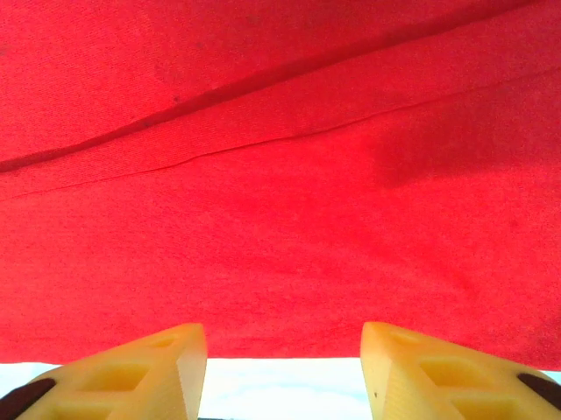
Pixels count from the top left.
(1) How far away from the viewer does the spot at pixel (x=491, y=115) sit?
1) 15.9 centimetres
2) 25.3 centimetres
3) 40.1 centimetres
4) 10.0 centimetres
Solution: 4
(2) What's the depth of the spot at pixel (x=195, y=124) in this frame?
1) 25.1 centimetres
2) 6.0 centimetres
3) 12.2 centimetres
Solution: 3
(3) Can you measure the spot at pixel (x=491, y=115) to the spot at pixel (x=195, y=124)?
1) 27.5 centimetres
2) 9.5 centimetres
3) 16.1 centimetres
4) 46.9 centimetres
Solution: 2
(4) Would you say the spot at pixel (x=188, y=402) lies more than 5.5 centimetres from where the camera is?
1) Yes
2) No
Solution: 1
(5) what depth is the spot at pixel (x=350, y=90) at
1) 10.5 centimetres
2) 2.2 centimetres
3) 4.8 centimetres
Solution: 1
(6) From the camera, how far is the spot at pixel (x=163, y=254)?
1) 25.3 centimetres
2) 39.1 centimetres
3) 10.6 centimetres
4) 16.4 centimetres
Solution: 4
